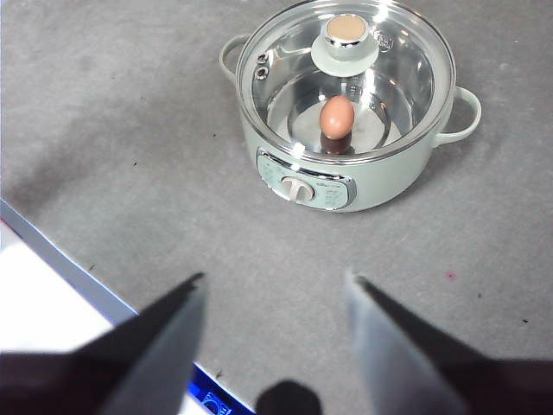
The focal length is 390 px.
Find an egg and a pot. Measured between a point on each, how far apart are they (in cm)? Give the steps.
Egg: pixel (337, 117), depth ≈ 46.7 cm
Pot: pixel (373, 52), depth ≈ 40.4 cm
Difference in the image plane ≈ 5.9 cm
Depth difference = 46.7 - 40.4 = 6.3 cm
Straight-line distance = √(difference in the image plane² + depth difference²) = √(5.9² + 6.3²) = 8.6 cm
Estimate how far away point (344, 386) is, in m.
0.42
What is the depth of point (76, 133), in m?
0.60
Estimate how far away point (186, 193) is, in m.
0.55
